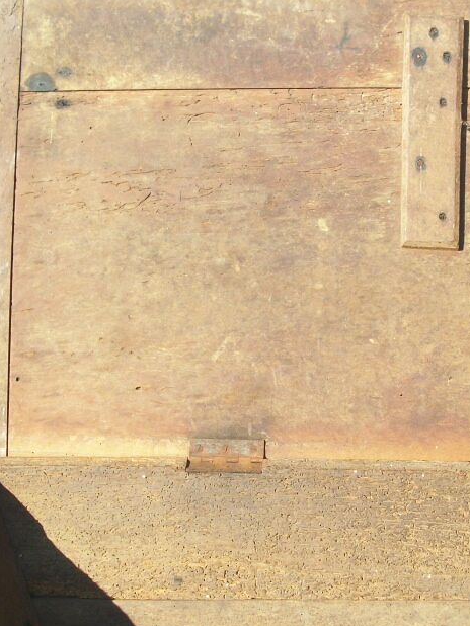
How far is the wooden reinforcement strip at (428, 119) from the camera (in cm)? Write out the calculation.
Opposite edges: (434, 17), (431, 249)
Actual span: about 23.5 cm
Apparent span = sqrt((434 - 431)^2 + (249 - 17)^2) = 232 px
Focal length: about 1200 px
Depth = focal length * actual span / apparent span = 1200 * 23.5 / 232 = 121.6 cm
